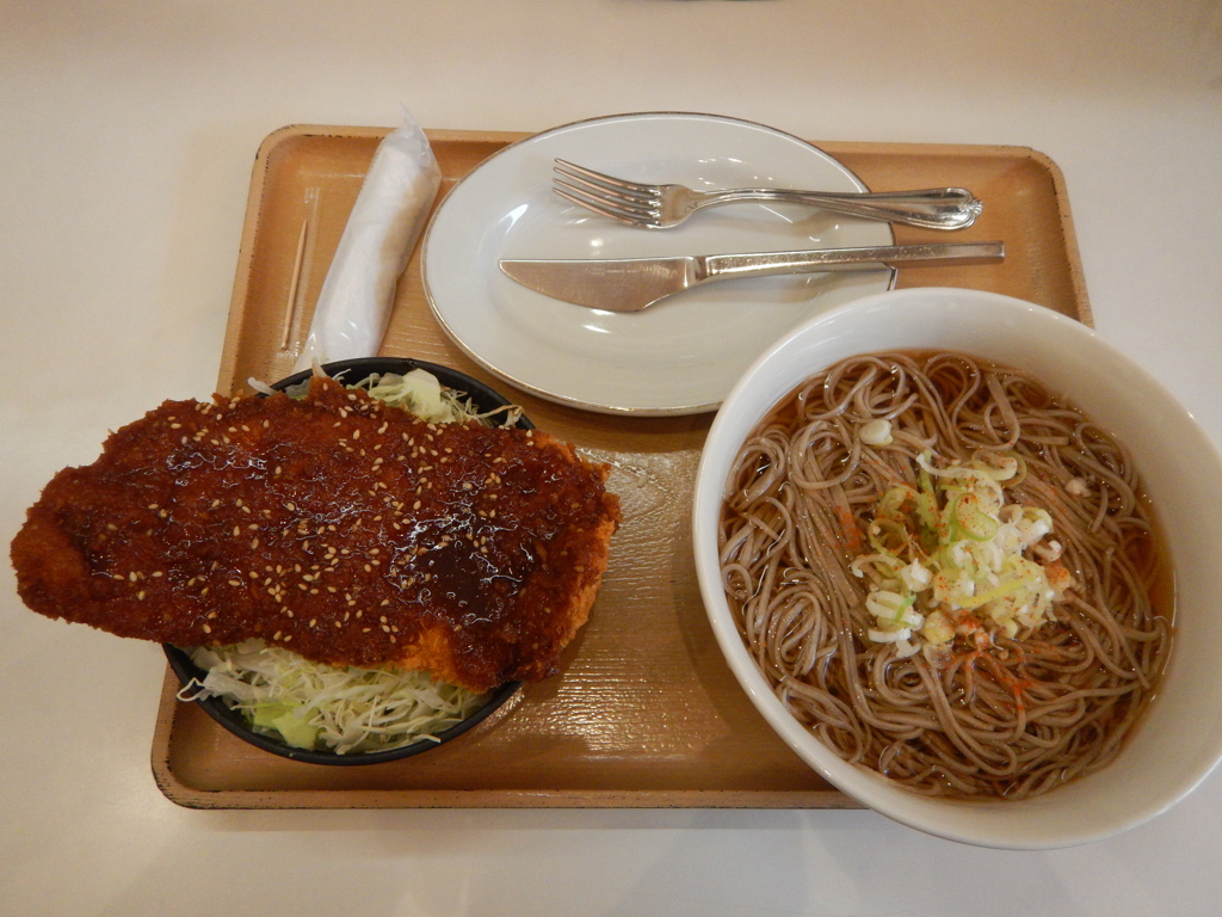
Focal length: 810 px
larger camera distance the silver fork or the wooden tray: silver fork
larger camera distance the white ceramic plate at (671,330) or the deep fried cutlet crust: white ceramic plate
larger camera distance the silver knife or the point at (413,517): silver knife
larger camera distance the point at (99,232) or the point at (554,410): point at (99,232)
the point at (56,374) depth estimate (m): 0.387
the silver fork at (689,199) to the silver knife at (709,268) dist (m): 0.048
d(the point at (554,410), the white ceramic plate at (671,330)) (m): 0.066
